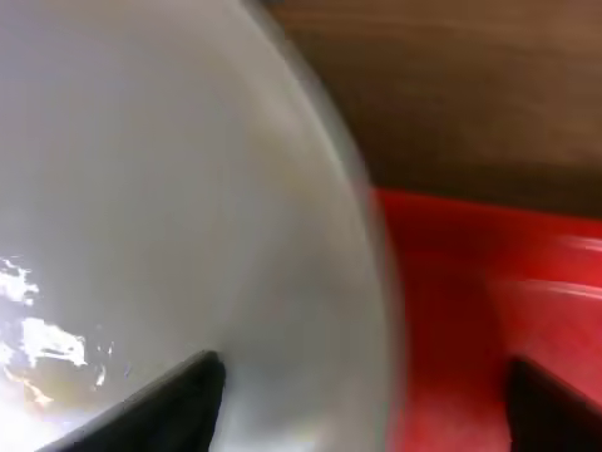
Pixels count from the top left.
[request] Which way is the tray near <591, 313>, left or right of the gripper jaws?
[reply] Relative to the end effector, the tray near <591, 313> falls on the right.
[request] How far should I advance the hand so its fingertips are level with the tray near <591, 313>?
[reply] Only counting the approach direction, the tray near <591, 313> is forward of the fingertip plane by 9 millimetres.
